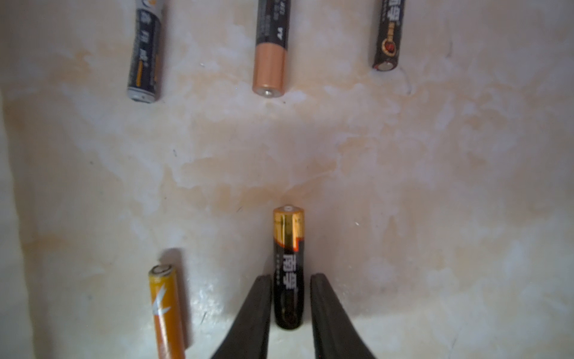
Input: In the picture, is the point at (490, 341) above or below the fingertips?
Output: In the picture, the point at (490, 341) is below the fingertips.
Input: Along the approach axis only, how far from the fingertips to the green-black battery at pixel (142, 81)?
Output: 2.8 centimeters ahead.
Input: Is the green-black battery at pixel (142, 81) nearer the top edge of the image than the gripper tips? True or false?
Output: True.
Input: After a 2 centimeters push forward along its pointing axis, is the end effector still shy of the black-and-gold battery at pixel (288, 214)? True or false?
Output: false
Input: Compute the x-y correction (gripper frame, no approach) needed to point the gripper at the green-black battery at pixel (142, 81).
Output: Move the gripper 6.1 centimeters left and 8.4 centimeters up.
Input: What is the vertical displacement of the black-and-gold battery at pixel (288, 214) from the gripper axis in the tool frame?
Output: Nudge it 3.5 centimeters up.
